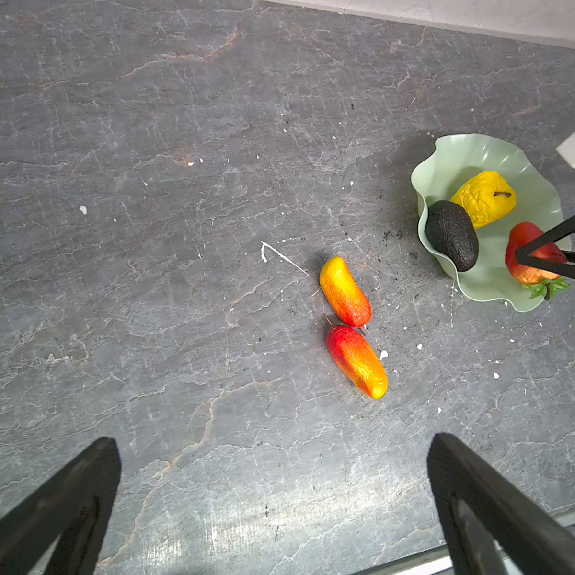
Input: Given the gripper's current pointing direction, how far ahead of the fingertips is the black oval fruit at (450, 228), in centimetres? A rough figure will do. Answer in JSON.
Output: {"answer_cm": 32}
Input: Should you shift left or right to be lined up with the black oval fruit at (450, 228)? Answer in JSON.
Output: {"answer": "right"}
